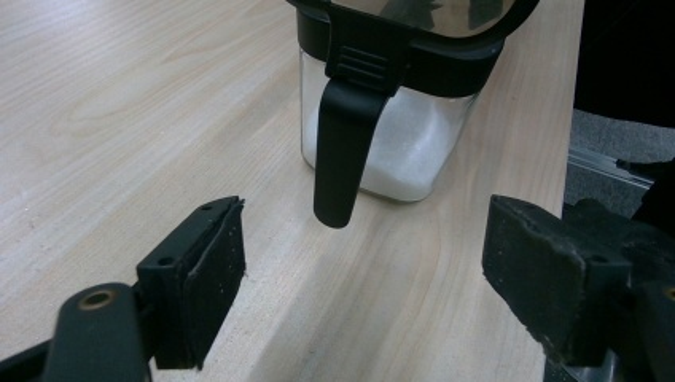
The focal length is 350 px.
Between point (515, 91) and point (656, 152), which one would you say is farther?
point (656, 152)

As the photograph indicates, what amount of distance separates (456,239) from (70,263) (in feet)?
0.558

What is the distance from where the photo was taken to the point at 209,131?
198mm

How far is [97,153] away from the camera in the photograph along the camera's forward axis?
182 mm

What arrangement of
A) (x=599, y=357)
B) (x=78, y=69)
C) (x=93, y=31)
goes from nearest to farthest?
(x=599, y=357) → (x=78, y=69) → (x=93, y=31)

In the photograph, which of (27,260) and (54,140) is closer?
(27,260)

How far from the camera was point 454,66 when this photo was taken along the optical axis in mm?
109

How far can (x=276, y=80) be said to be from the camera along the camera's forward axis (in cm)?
23.3

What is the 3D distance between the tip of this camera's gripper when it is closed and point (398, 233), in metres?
0.056

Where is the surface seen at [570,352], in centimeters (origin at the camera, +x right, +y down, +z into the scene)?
(4.5, 3.1, 6.6)

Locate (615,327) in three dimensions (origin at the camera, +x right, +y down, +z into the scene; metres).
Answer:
(0.050, 0.024, 0.062)

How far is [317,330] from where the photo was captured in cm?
13.5

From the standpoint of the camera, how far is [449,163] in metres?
0.195

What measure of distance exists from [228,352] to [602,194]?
1.088m

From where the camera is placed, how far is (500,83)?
0.248 meters

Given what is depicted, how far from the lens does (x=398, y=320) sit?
13.9cm

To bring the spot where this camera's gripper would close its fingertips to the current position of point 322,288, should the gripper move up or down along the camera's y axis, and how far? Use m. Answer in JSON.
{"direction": "down", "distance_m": 0.034}

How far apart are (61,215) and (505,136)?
0.241 m

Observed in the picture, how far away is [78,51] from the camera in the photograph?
0.239 meters

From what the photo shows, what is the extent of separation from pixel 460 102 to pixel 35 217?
19.1 centimetres

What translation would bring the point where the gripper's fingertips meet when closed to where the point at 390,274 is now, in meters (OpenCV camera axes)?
(0.014, 0.029, 0.038)

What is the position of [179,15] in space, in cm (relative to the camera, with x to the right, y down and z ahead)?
(-12.9, -14.3, 27.9)

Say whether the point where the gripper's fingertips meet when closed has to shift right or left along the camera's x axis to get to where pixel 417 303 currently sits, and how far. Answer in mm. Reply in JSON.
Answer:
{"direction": "right", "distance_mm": 24}

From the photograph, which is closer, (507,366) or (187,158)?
(507,366)

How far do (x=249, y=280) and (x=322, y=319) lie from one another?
0.035m

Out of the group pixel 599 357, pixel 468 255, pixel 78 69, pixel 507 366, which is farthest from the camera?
pixel 78 69

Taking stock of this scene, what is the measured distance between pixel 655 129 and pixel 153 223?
56.59 inches
